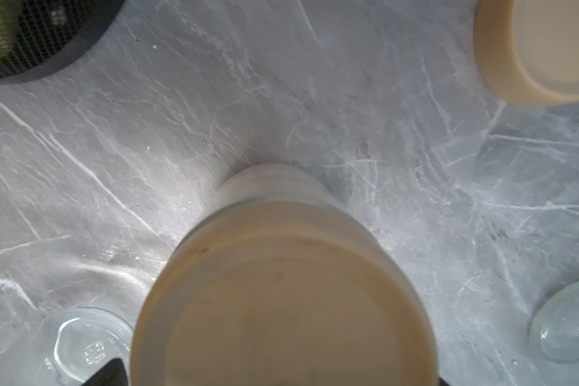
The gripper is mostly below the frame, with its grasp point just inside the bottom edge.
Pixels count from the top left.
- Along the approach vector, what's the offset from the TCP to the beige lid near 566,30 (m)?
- 0.10 m.
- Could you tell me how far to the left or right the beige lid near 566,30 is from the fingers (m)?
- Right: 0.15 m.
